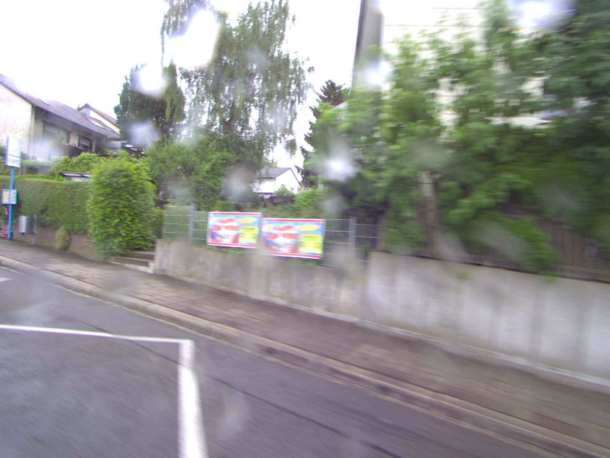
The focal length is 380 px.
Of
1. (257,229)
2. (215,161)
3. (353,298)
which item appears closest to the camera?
(353,298)

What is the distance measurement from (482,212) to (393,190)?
138cm

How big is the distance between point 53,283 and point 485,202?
808 cm

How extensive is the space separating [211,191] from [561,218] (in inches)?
494

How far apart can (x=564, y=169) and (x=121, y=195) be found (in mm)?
9824

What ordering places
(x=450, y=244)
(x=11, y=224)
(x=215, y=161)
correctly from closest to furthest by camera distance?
(x=450, y=244), (x=11, y=224), (x=215, y=161)

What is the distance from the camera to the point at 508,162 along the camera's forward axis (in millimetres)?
5229

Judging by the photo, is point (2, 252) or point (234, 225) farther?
point (2, 252)

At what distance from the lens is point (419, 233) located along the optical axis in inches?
225

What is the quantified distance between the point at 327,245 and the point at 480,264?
2.63 meters

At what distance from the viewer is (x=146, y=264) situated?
365 inches

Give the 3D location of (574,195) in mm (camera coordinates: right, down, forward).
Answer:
(3401, -409, 4757)

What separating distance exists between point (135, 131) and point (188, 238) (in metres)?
19.1

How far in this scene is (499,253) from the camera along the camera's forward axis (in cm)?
532

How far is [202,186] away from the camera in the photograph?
14684 mm

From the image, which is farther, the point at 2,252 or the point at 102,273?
the point at 2,252

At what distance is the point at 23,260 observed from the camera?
9052 millimetres

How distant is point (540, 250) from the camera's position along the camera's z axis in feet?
15.8

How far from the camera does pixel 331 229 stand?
6.90m

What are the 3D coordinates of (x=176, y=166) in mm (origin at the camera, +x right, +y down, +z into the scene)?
(-5095, -2364, 14979)

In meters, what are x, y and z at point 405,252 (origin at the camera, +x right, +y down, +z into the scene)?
(1.55, 0.35, 5.81)

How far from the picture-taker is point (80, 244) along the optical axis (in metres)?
11.1

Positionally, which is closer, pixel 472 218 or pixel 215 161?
pixel 472 218
